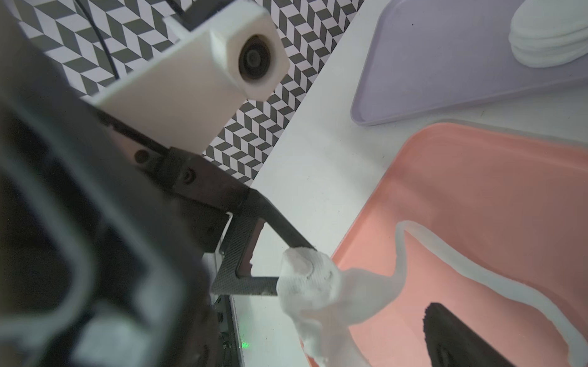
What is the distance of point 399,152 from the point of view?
225 mm

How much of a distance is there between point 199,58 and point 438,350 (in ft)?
0.486

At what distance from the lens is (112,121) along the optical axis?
0.287 ft

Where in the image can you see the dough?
[314, 282]

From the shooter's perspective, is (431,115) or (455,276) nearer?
(455,276)

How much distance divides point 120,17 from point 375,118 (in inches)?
16.71

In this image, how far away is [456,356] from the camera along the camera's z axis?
0.065 meters

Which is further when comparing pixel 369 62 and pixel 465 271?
pixel 369 62

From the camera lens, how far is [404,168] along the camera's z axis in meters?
0.219

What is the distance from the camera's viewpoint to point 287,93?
20.09 inches

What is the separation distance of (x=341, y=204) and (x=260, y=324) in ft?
0.654

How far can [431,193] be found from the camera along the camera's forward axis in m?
0.190

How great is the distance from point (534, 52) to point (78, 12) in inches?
22.04

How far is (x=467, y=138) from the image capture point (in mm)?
185

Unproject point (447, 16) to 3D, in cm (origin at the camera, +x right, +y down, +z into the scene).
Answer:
(19.1, -19.4, 25.9)

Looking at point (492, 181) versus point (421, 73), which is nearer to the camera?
point (492, 181)

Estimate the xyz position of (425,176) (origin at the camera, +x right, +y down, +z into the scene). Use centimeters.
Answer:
(12.9, -0.6, 19.9)

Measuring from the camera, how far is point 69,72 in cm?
36.3
